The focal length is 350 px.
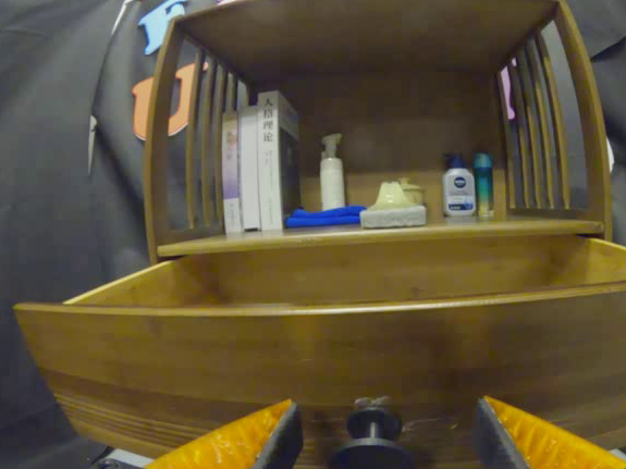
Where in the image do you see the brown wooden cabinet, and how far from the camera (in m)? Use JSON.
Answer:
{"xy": [373, 143], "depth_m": 0.685}

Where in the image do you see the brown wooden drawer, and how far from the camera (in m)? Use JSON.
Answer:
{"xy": [384, 350], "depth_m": 0.136}

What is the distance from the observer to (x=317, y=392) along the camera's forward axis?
14.4cm

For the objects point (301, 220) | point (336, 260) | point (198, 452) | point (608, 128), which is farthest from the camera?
point (608, 128)

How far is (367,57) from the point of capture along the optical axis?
0.598 metres

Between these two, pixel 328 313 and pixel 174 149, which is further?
pixel 174 149

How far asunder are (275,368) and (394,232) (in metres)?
0.242

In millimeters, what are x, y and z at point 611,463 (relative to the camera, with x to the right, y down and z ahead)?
(81, 75, 49)

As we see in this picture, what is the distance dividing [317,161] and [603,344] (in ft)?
2.139

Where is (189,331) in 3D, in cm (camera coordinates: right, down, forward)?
(-6.0, 5.0, 15.3)

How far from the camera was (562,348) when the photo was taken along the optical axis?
0.119 m

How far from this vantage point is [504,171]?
0.625 m

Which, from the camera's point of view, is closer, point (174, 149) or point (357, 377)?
point (357, 377)

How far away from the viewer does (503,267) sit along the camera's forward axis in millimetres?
360

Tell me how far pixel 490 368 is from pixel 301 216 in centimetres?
47.4

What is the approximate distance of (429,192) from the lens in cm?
66.6

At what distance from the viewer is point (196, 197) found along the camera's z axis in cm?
52.4

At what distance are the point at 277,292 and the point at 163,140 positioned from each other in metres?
0.272

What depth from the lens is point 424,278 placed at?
379 millimetres
